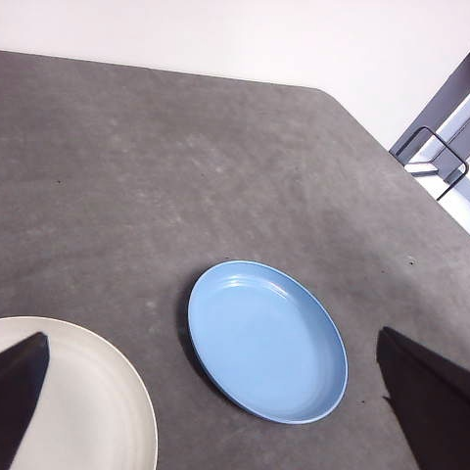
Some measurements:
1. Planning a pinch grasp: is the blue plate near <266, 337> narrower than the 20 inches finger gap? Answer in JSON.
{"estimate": true}
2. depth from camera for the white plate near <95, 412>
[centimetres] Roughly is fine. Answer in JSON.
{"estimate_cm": 38}
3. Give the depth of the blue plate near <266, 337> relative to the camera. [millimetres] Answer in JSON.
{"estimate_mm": 516}
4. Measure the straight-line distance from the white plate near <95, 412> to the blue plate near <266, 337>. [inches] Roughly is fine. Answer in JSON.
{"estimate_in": 8}
